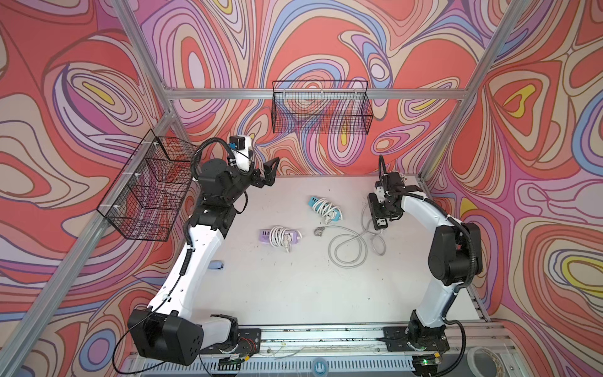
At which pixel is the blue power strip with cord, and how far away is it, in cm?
(331, 213), 99.6 cm
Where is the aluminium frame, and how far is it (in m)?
(463, 94), 0.910 m
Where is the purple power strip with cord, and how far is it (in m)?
(279, 236), 0.919 m
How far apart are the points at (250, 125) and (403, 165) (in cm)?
81.1
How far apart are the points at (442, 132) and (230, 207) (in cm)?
101.1
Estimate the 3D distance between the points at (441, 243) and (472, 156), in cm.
57.9
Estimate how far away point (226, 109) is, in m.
0.980
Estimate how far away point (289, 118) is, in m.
1.021
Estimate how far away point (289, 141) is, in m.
1.104
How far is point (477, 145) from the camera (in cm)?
87.4
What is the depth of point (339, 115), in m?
1.015
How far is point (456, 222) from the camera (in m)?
0.521
